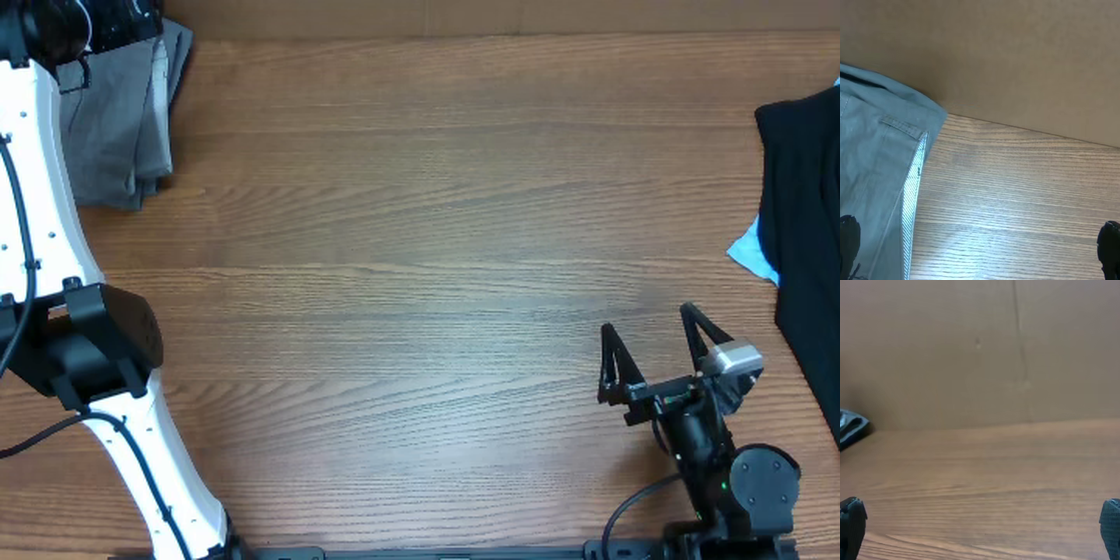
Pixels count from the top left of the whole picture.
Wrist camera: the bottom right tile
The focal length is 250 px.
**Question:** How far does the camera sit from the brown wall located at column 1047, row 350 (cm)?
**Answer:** about 55.4cm

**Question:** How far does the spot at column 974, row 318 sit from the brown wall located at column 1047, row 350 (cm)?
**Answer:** about 17.9cm

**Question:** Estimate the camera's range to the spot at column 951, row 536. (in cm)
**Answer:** about 35.2cm

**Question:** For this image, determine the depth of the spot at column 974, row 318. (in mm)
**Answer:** about 568mm

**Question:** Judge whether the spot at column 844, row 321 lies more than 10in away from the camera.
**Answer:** yes

